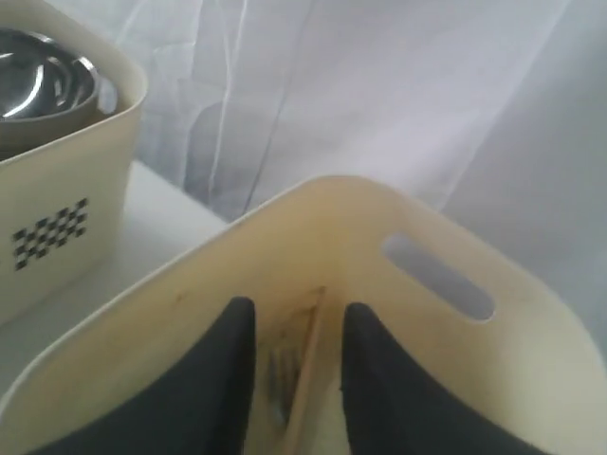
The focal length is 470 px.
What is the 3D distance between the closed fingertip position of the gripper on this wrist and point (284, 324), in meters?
0.27

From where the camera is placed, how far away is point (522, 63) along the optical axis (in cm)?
30.8

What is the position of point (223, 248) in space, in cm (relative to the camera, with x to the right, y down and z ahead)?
(-4.1, 2.2, 24.2)

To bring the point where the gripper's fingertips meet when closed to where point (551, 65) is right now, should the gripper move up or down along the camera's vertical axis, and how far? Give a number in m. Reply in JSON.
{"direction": "up", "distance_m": 0.124}

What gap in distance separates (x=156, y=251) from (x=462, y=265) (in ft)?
0.85

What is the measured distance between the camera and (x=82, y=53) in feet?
1.06

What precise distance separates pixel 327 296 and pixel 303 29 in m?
0.22

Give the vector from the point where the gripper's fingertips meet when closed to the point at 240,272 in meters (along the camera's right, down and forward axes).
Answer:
(-0.038, 0.004, 0.152)

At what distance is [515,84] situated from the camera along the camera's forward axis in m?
0.32

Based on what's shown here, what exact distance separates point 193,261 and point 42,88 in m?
0.18

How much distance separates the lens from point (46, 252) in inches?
12.15

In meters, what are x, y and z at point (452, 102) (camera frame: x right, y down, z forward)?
(0.111, -0.077, 0.347)

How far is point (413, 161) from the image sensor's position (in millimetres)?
389

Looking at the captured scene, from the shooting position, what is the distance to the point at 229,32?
415mm

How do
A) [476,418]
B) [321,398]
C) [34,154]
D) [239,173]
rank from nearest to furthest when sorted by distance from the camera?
1. [476,418]
2. [34,154]
3. [321,398]
4. [239,173]

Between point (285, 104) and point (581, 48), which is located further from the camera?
point (285, 104)

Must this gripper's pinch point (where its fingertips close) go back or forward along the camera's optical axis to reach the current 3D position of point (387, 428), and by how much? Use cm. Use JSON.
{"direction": "back", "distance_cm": 3.8}

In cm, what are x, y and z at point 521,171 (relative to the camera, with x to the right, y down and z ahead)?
(16.1, -2.7, 34.7)

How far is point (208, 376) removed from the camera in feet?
0.26

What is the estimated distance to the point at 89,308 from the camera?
0.35 metres

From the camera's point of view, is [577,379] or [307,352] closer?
[577,379]

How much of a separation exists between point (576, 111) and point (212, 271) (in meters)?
0.25

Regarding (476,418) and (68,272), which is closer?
(476,418)

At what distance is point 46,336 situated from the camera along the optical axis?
1.076 feet

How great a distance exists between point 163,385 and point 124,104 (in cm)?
27.0

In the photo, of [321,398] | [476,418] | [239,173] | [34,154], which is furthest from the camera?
[239,173]

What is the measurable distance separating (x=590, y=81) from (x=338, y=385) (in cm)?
27.3
